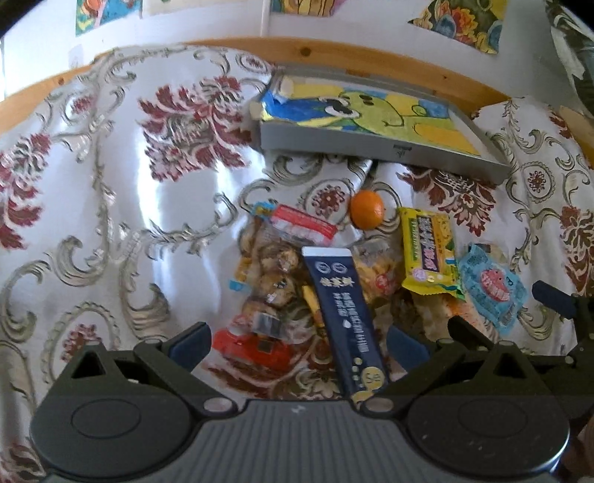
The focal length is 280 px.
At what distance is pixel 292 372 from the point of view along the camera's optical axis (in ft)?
0.619

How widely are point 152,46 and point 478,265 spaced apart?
54.2 centimetres

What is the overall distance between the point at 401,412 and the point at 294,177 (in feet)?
0.967

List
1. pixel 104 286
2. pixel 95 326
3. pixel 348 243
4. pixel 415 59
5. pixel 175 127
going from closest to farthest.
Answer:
pixel 95 326 < pixel 104 286 < pixel 348 243 < pixel 175 127 < pixel 415 59

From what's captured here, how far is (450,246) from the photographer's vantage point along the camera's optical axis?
22.4 cm

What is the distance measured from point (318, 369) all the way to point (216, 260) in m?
0.125

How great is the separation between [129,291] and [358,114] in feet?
1.283

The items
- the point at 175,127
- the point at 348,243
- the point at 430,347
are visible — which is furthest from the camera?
the point at 175,127

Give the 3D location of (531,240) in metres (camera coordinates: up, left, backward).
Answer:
(0.022, -0.302, -0.264)

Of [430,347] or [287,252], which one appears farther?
[287,252]

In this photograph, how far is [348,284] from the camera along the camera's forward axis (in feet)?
0.702

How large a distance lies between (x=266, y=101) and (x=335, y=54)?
234 mm

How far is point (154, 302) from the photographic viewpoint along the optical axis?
173 millimetres

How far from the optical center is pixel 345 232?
25.5 centimetres

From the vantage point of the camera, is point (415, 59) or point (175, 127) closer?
point (175, 127)

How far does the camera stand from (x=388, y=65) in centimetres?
41.5

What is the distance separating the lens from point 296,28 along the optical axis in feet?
1.388

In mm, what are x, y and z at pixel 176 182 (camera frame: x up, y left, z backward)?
(76, 125, -252)

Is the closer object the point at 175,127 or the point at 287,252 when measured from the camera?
the point at 287,252

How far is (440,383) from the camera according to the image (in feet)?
0.222

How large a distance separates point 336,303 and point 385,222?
11.2 cm

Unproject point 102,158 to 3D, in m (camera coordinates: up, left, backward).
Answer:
(0.103, 0.205, -0.218)

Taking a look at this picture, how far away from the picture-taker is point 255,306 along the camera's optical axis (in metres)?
0.197
